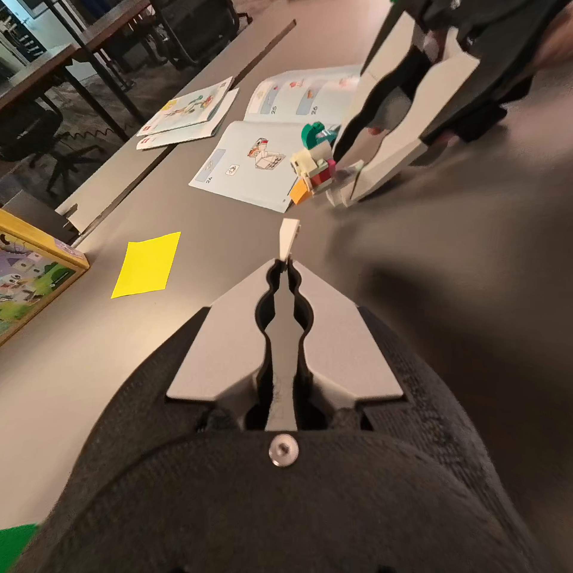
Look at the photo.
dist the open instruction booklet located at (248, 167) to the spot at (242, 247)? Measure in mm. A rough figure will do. 117
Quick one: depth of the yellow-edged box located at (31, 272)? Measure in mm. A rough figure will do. 281
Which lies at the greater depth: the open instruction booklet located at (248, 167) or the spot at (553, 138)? open instruction booklet located at (248, 167)
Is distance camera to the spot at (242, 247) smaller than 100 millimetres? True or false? false
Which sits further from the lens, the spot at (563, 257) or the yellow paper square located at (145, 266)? yellow paper square located at (145, 266)
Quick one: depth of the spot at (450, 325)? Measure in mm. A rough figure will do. 149
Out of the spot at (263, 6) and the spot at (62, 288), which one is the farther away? spot at (263, 6)
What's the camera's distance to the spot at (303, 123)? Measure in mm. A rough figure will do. 293
